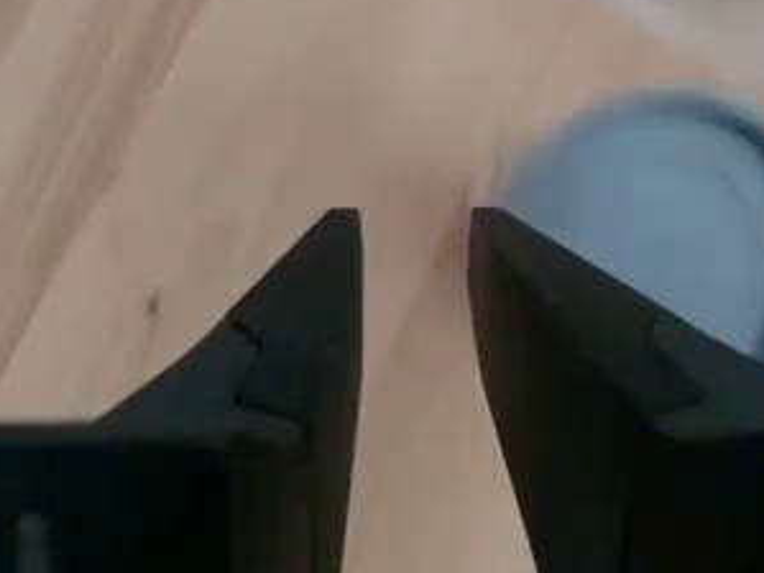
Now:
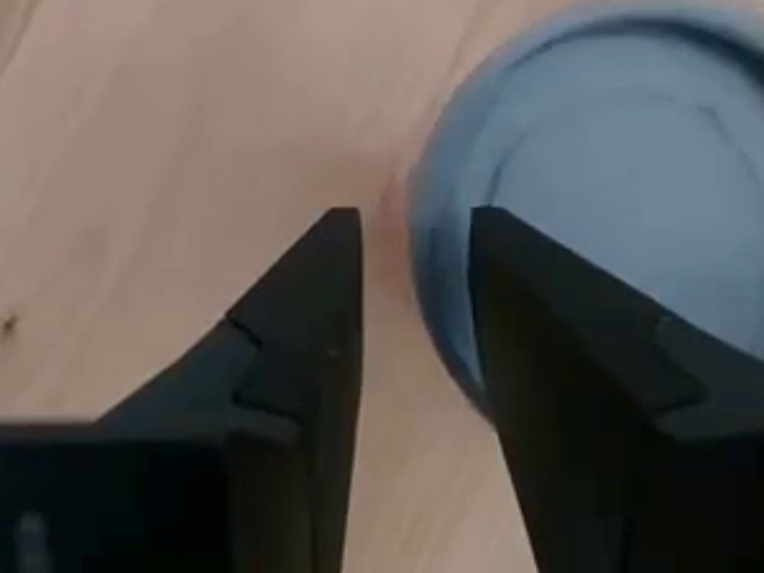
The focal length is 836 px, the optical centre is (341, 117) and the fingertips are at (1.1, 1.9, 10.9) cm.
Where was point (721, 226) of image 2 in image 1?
[723, 254]
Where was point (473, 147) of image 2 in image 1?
[541, 196]
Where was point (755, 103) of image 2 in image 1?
[757, 170]
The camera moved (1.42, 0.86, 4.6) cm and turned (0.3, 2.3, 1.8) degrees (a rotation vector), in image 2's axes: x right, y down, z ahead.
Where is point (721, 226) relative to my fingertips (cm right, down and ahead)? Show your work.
In image 1: (723, 254)
Lens distortion: small
Without the rotation = (723, 254) rotated by (-0.3, -2.3, -1.8) degrees = (688, 245)
Shift in x = 688 - 721 = -33 px
Pixels from centre = 688 - 341 = 347 px
Depth = (focal length × move right - pixels from centre × move ahead) / shift = (836 × 1.42 - 347 × 4.6) / (-33) = (1187.12 - 1596.2) / (-33) = -409.08 / (-33) = 12.4 cm
Right of the camera = (x - centre x) × depth / focal length = (721 - 341) × 12.4 / 836 = 5.6 cm
Down from the camera = (y - centre y) × depth / focal length = (226 - 117) × 12.4 / 836 = 1.6 cm
From the fingertips = (right, down, depth) - fingertips = (5.6, 1.6, 12.4) - (1.1, 1.9, 10.9) = (4.5, -0.3, 1.5) cm
Would the fingertips close on that exact spot? maybe
